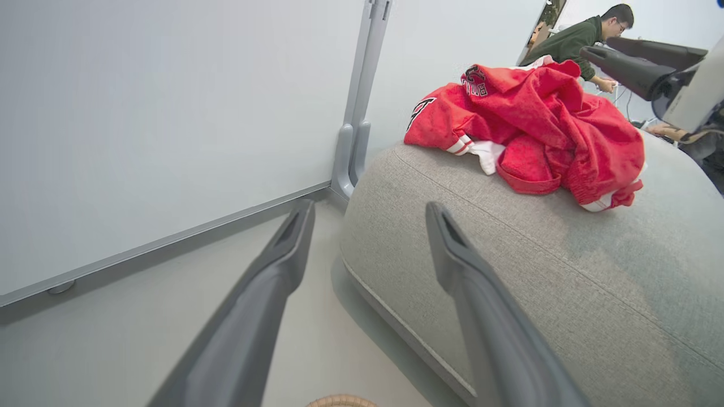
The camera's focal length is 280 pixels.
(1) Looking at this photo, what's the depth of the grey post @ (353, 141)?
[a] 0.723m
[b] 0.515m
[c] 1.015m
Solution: a
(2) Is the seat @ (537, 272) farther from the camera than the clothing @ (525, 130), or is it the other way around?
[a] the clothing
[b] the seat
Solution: a
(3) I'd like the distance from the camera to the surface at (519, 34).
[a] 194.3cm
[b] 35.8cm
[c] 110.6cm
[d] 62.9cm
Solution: c
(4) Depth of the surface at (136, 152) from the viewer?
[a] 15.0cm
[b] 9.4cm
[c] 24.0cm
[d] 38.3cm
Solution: d
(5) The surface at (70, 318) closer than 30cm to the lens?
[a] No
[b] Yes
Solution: a
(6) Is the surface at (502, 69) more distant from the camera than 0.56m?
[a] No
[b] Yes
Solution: a
